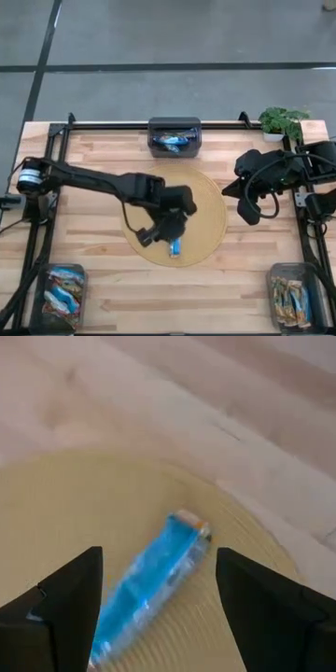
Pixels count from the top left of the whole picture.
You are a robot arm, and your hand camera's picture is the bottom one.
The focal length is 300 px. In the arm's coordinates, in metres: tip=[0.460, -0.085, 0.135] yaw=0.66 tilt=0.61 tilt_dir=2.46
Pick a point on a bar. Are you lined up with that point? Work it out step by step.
Bar: pixel (153, 583)
Spot straight below the gripper: (170, 569)
Gap right in the image ≈ -0.012 m
Gap up in the image ≈ -0.009 m
Image right, in the arm's axes = (cos(yaw), sin(yaw)) = (cos(0.66), sin(0.66)) = (0.790, 0.613)
Image up, in the arm's axes = (-sin(yaw), cos(yaw)) = (-0.613, 0.790)
Move = gap right × image right + gap up × image up = -0.012 × (0.790, 0.613) + (-0.009) × (-0.613, 0.790) = (-0.004, -0.014) m
New position = tip + move = (0.460, -0.085) + (-0.004, -0.014) = (0.456, -0.099) m
Length of the move = √((-0.004)² + (-0.014)²) = 0.015 m
Lined up (within 0.02 m)? 0.015 < 0.02, so yes
